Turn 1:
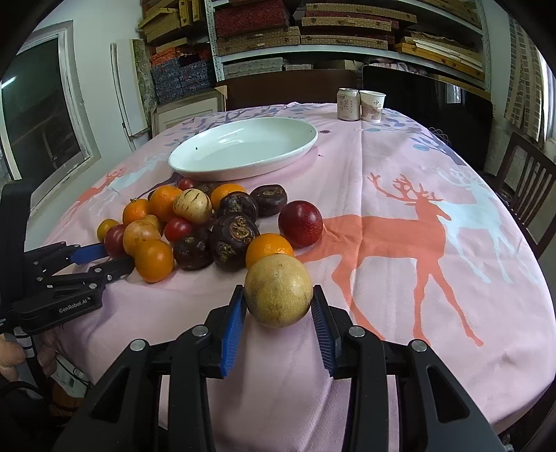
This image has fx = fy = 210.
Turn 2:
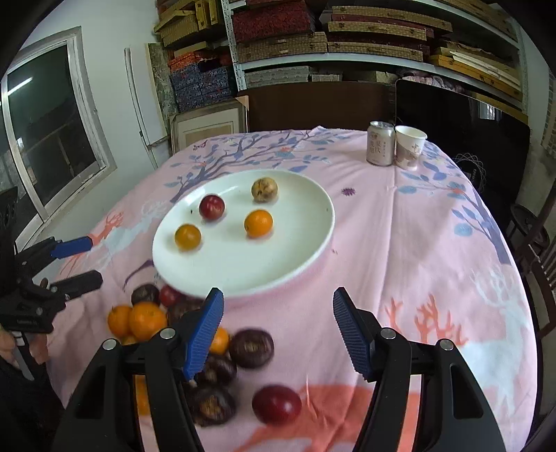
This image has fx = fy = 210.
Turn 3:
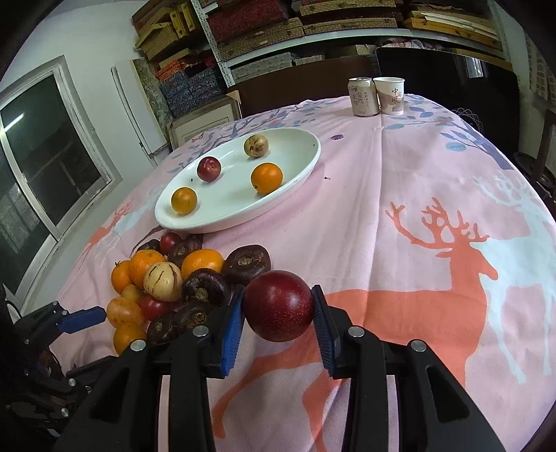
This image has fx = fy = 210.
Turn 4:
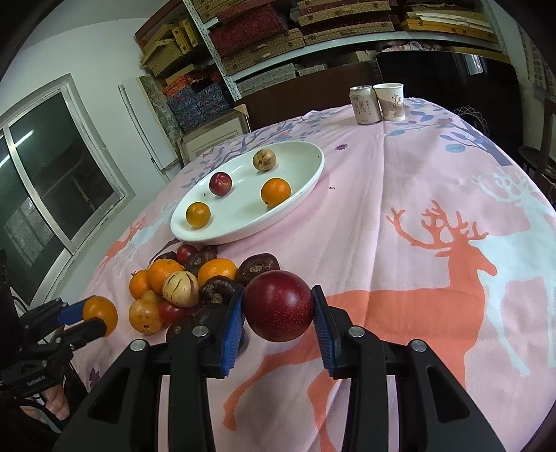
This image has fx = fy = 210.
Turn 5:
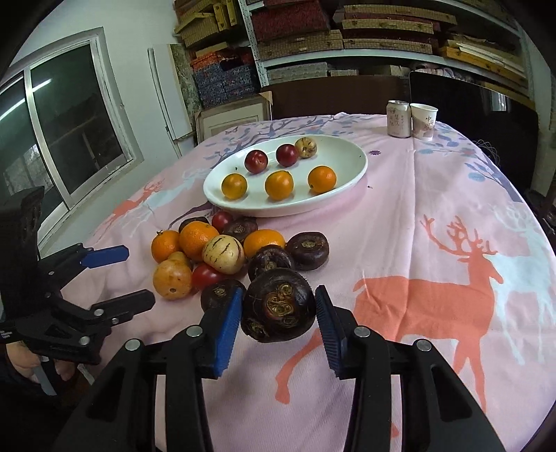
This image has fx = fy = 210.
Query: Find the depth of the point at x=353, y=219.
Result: I'd say 24.0cm.
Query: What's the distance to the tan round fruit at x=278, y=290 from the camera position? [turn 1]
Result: 9.6cm from the camera.
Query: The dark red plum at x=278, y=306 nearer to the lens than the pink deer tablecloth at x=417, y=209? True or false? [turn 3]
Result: True.
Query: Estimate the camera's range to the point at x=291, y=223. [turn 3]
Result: 21.9cm from the camera.
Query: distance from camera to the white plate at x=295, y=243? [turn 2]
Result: About 27.0cm.
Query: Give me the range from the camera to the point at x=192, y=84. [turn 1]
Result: Roughly 120.0cm from the viewpoint.
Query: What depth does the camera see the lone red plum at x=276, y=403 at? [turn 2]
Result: About 12.0cm.
